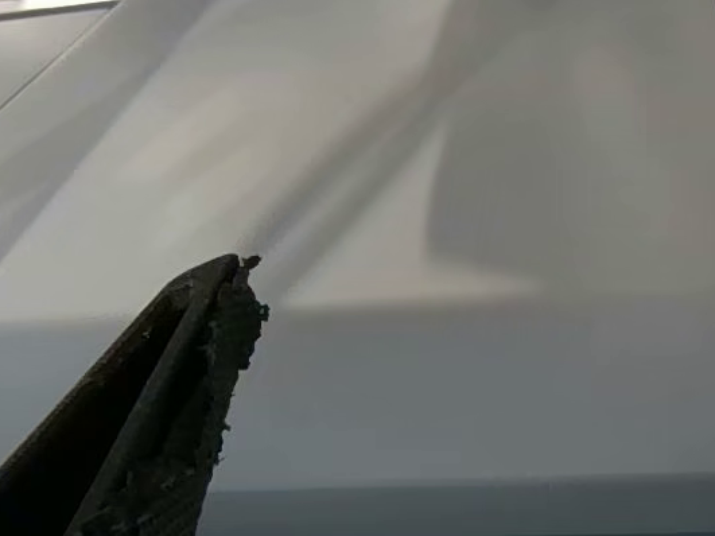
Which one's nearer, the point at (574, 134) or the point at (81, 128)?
The point at (574, 134), by the look of it.
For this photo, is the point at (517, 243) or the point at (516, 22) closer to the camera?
The point at (517, 243).
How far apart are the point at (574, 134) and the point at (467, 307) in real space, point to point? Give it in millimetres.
About 94 millimeters.
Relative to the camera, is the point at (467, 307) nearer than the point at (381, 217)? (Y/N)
Y.
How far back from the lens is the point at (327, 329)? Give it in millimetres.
243 millimeters or so.
